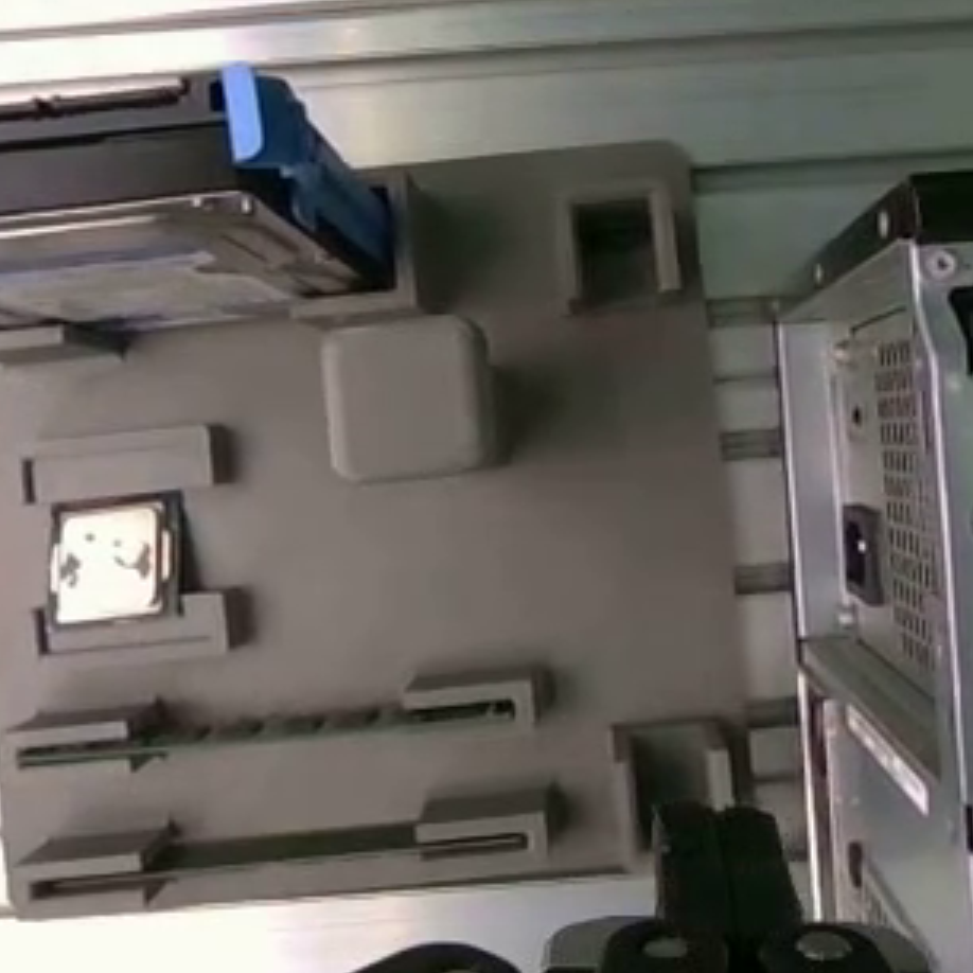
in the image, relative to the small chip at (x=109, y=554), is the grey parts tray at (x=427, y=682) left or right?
right

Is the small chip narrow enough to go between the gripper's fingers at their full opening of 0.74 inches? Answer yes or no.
no

